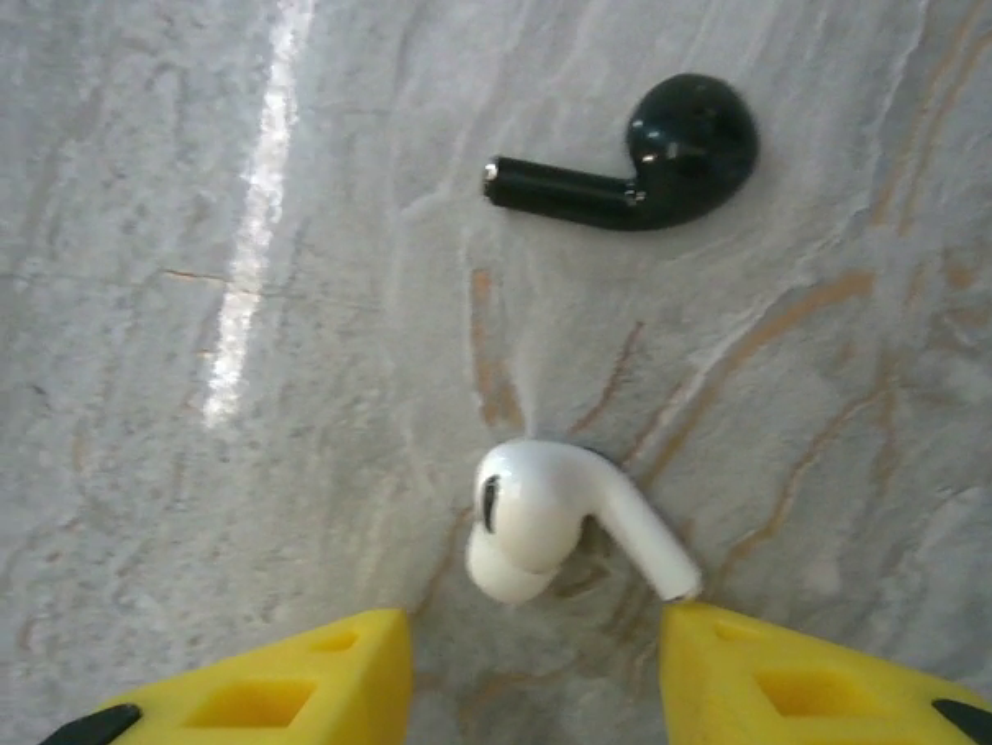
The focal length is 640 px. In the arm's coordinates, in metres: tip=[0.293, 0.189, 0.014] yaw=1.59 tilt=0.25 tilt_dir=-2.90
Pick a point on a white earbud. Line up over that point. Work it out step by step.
White earbud: at (536, 491)
Spot straight below the gripper: (535, 625)
Offset right in the picture ≈ 0.001 m
Offset up in the picture ≈ 0.026 m
Picture right, in the arm's axes = (cos(yaw), sin(yaw)) = (cos(1.59), sin(1.59)) = (-0.019, 1.000)
Picture up, in the arm's axes = (-sin(yaw), cos(yaw)) = (-1.000, -0.019)
Move = offset right × picture right + offset up × picture up = 0.001 × (-0.019, 1.000) + 0.026 × (-1.000, -0.019) = (-0.026, 0.001) m
Target = tip + move = (0.293, 0.189) + (-0.026, 0.001) = (0.267, 0.190) m
Distance to move = √((-0.026)² + 0.001²) = 0.026 m
Already lined up (within 0.02 m)? 0.026 ≥ 0.02, so no
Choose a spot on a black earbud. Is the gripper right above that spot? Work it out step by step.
Black earbud: at (691, 132)
Spot straight below the gripper: (535, 625)
Offset right in the picture ≈ 0.019 m
Offset up in the picture ≈ 0.068 m
Picture right, in the arm's axes = (cos(yaw), sin(yaw)) = (cos(1.59), sin(1.59)) = (-0.019, 1.000)
Picture up, in the arm's axes = (-sin(yaw), cos(yaw)) = (-1.000, -0.019)
Move = offset right × picture right + offset up × picture up = 0.019 × (-0.019, 1.000) + 0.068 × (-1.000, -0.019) = (-0.068, 0.018) m
Target = tip + move = (0.293, 0.189) + (-0.068, 0.018) = (0.225, 0.207) m
Distance to move = √((-0.068)² + 0.018²) = 0.070 m
Lined up (within 0.02 m)? 0.070 ≥ 0.02, so no
